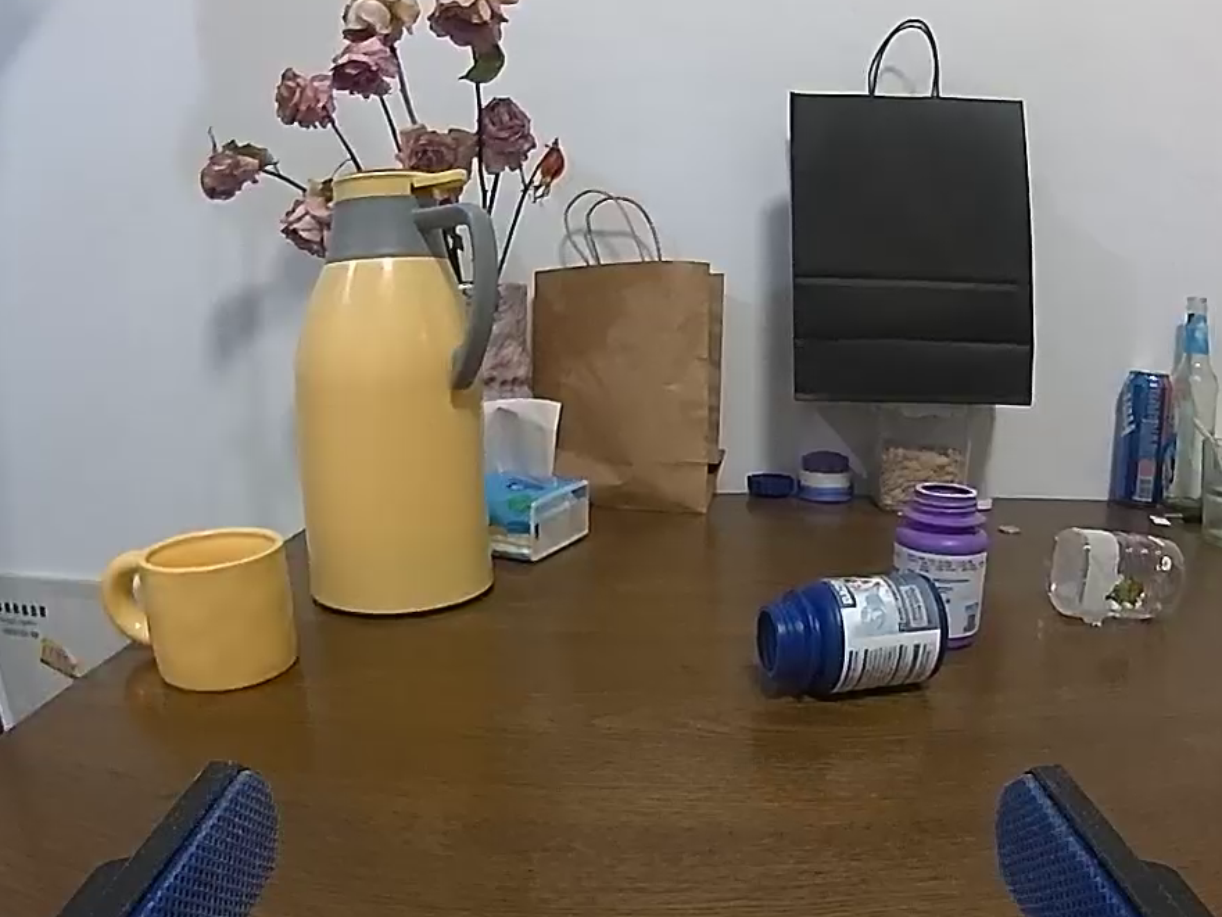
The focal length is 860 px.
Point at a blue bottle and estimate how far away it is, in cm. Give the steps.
Position in the image: (835, 636)
Endpoints: (847, 577), (856, 692)
Span in the image = sqrt((856 - 847)**2 + (692 - 577)**2) = 115 px
Real span ~ 6.2 cm
Depth = focal length * real span / span in the image = 860 * 6.2 / 115 = 46.4 cm
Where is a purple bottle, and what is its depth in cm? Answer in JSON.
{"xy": [943, 523], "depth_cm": 50.8}
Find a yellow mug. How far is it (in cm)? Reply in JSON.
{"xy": [204, 598], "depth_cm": 44.0}
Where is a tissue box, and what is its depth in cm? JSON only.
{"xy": [536, 518], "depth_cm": 70.7}
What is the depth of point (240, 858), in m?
0.096
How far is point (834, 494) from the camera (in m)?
0.943
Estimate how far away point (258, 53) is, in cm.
90.3
